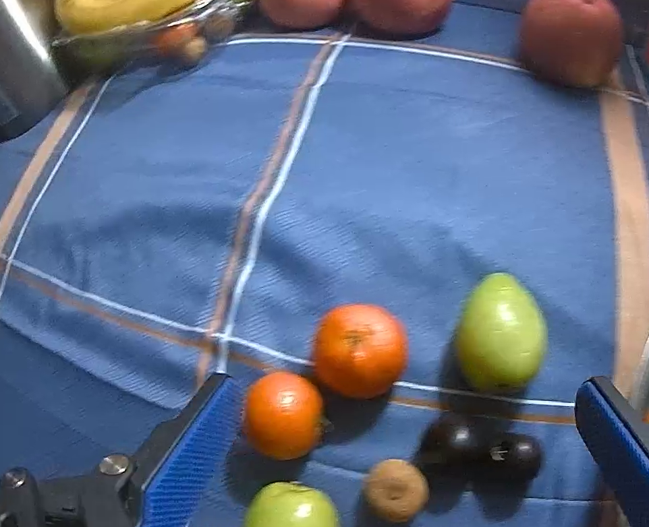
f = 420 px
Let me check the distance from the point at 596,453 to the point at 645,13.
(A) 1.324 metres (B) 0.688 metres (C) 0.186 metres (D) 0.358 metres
(D) 0.358 metres
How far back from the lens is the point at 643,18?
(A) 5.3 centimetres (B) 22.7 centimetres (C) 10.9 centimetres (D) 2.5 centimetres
(B) 22.7 centimetres
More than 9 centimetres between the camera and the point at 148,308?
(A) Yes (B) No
(A) Yes
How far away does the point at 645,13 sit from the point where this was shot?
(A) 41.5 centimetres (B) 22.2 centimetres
(B) 22.2 centimetres
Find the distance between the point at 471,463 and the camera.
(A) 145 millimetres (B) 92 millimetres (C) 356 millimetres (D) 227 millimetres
(A) 145 millimetres
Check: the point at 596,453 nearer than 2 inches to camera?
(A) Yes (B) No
(B) No
